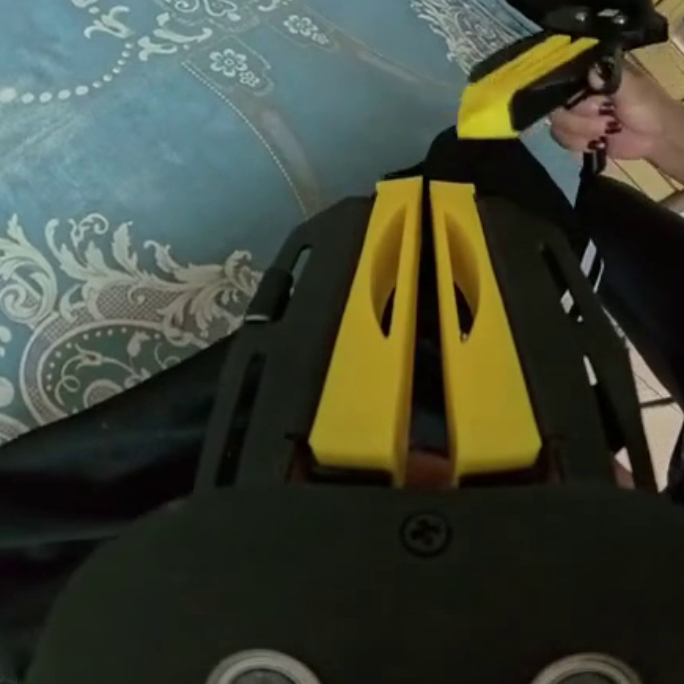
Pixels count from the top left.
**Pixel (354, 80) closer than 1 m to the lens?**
Yes.

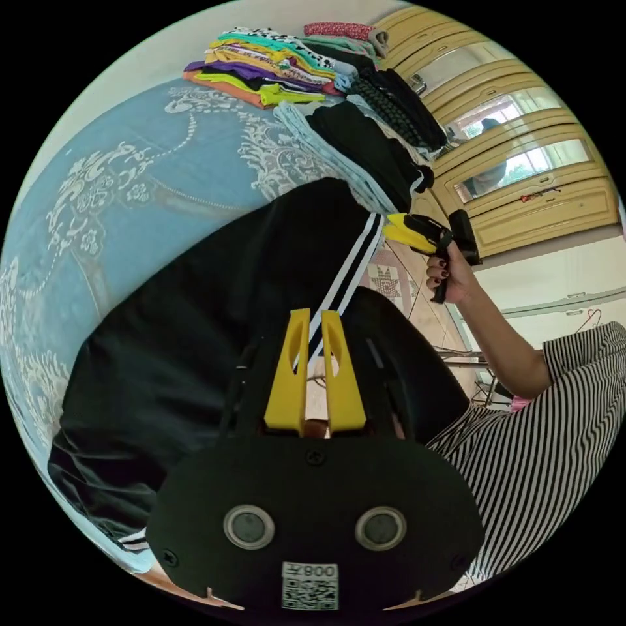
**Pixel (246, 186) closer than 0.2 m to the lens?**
No.

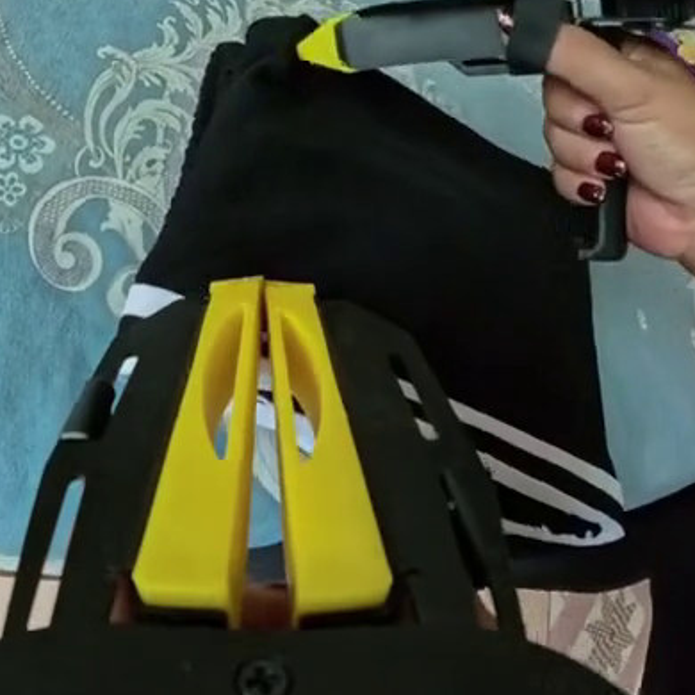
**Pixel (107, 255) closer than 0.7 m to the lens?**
Yes.

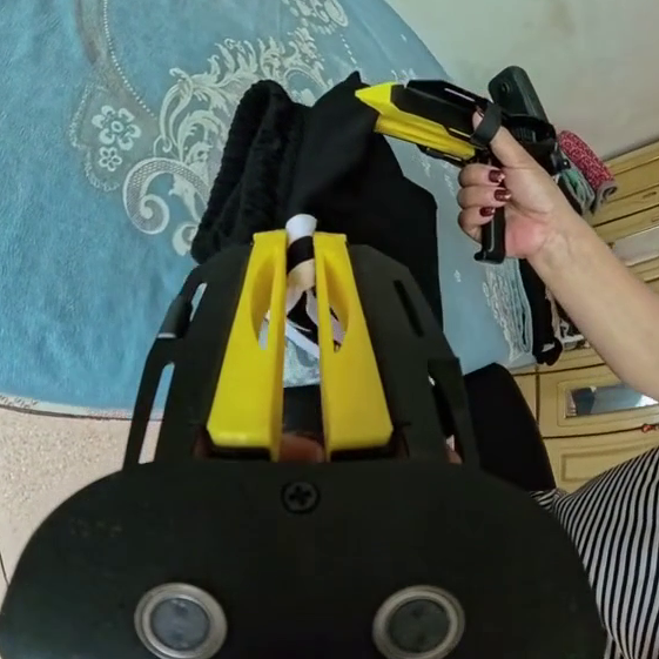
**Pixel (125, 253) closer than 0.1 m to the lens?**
No.

